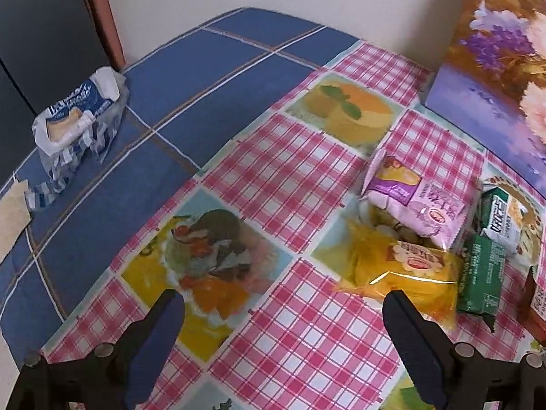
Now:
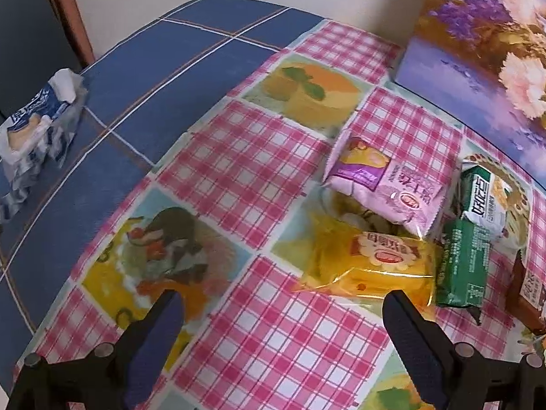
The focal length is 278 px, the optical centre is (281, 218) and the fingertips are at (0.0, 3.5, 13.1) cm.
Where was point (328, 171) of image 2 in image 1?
[366, 185]
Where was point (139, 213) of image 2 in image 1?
[185, 212]
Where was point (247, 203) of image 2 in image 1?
[289, 210]
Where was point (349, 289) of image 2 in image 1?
[383, 291]
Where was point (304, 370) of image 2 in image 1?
[335, 366]
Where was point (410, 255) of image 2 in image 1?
[436, 264]
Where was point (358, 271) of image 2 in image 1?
[393, 276]
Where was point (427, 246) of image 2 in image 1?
[450, 257]
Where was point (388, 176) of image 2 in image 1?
[419, 193]
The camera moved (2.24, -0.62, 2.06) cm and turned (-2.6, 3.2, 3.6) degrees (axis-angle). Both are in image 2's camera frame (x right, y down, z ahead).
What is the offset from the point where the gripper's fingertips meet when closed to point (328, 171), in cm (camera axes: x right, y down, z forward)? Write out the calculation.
Same point in image 1: (366, 185)
Lens distortion: too large to triangulate
Estimated depth ≈ 22.4 cm
Right of the camera ≈ 3.9 cm
Down from the camera ≈ -3.9 cm
Offset = (right, down, depth) − fingertips = (3.9, -3.9, 22.4) − (0.0, 3.5, 13.1) = (3.9, -7.4, 9.3) cm
Between the fingers? no
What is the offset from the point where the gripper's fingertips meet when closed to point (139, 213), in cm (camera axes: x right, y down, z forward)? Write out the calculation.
Same point in image 1: (185, 212)
Lens distortion: too large to triangulate
Estimated depth ≈ 23.2 cm
Right of the camera ≈ -13.1 cm
Down from the camera ≈ -0.4 cm
Offset = (right, down, depth) − fingertips = (-13.1, -0.4, 23.2) − (0.0, 3.5, 13.1) = (-13.1, -3.9, 10.1) cm
Between the fingers? no
